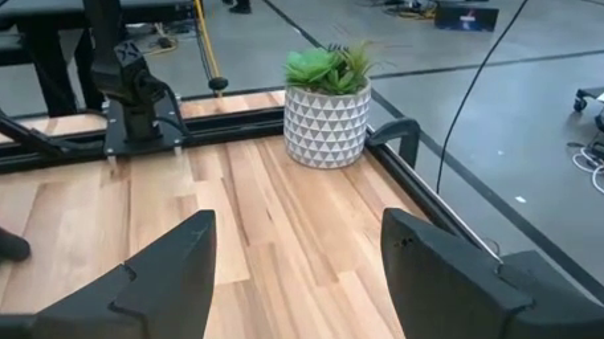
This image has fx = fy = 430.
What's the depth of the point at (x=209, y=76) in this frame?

137.2 cm

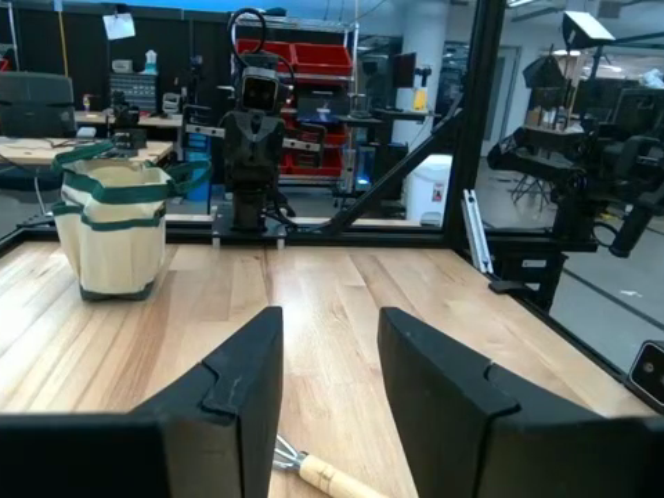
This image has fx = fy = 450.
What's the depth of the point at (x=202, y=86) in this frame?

447.3 cm

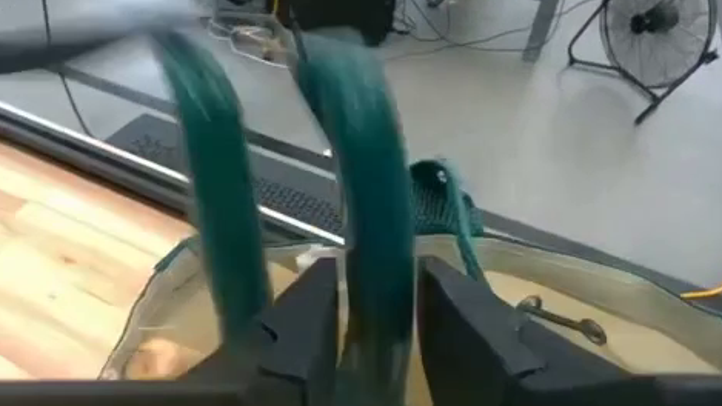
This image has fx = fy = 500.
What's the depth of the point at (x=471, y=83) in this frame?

221.7 cm

